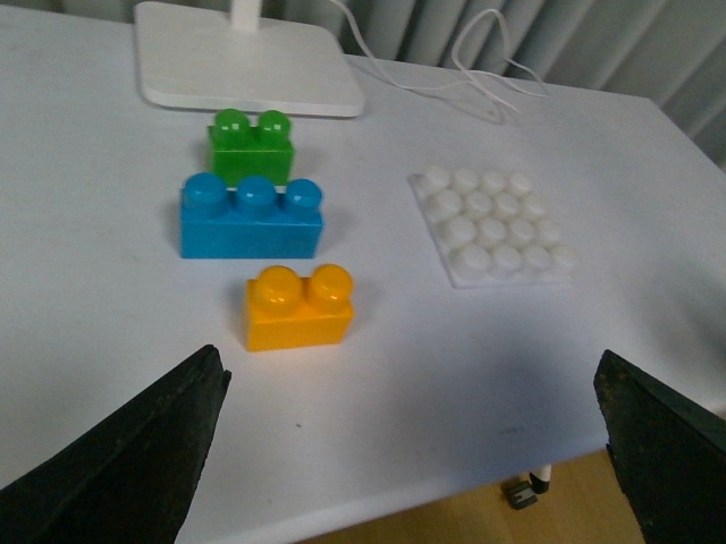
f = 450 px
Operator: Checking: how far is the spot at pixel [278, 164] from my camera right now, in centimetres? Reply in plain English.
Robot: From where the picture was taken, the spot at pixel [278, 164] is about 36.0 cm away.
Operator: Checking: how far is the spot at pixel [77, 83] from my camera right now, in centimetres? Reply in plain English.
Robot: From where the picture was taken, the spot at pixel [77, 83] is about 39.9 cm away.
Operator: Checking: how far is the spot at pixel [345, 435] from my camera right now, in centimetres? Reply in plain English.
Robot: From where the picture was taken, the spot at pixel [345, 435] is about 27.2 cm away.
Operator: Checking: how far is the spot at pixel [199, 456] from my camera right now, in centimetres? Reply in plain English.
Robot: From where the picture was taken, the spot at pixel [199, 456] is about 8.9 cm away.
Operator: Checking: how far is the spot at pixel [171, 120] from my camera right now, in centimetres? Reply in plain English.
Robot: From where the picture was taken, the spot at pixel [171, 120] is about 40.1 cm away.
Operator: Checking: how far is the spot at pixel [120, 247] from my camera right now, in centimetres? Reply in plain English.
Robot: From where the picture was taken, the spot at pixel [120, 247] is about 30.7 cm away.
